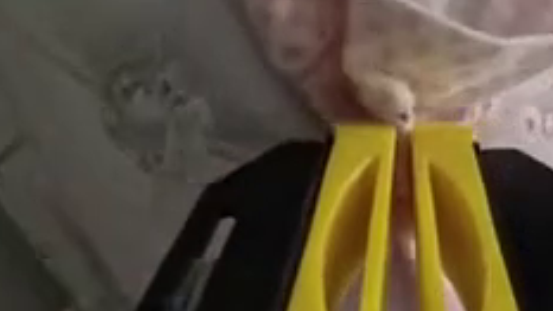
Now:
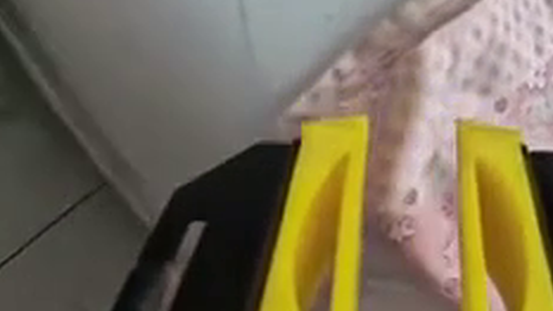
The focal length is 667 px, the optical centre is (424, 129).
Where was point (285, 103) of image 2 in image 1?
out of view
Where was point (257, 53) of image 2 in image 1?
out of view
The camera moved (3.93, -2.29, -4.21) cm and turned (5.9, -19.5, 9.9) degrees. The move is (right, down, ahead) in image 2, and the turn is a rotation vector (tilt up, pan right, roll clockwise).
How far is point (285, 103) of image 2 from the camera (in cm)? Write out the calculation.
Same point in image 1: out of view, so can't triangulate
Depth by eye ≈ 21.7 cm
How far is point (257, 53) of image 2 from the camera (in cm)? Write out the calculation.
Same point in image 1: out of view, so can't triangulate
Depth by eye ≈ 21.8 cm
